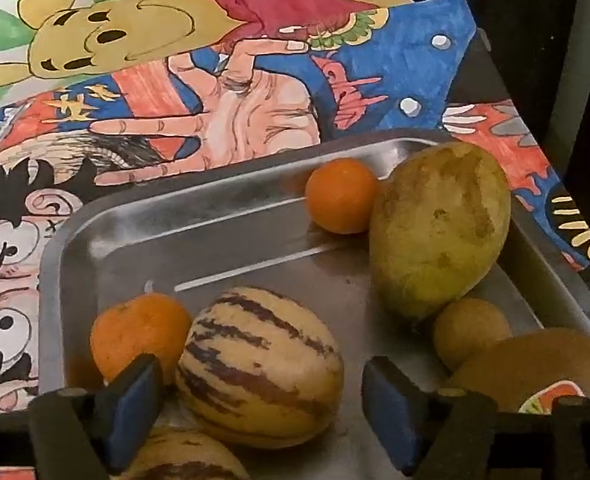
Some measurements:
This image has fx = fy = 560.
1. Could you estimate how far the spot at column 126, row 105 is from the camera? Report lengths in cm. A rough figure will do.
30
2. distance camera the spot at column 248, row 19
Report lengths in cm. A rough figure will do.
40
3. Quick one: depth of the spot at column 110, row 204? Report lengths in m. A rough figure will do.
0.24
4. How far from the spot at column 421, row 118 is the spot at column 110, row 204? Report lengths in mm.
164
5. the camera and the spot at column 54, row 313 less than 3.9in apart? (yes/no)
No.
